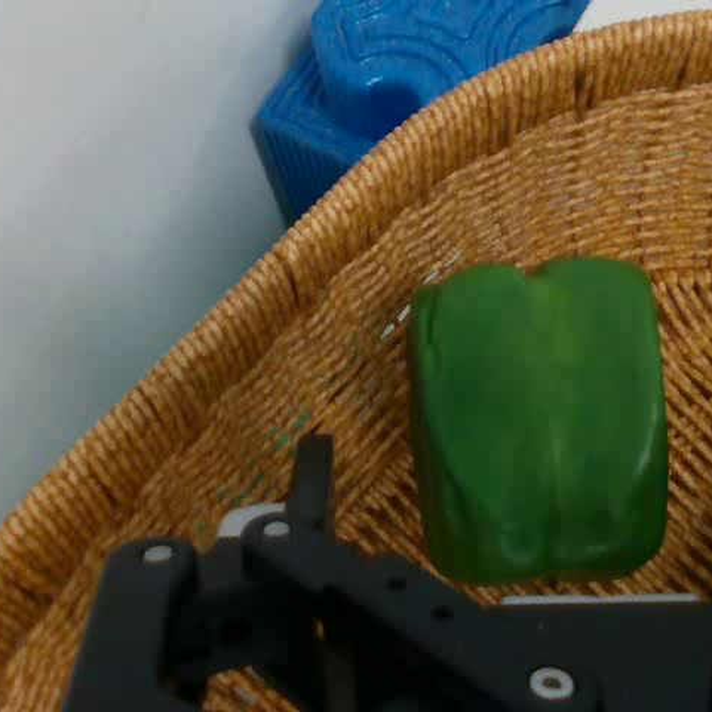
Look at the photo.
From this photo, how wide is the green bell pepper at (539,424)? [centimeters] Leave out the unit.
6.1

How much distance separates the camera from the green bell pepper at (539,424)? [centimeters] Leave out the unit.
20.7

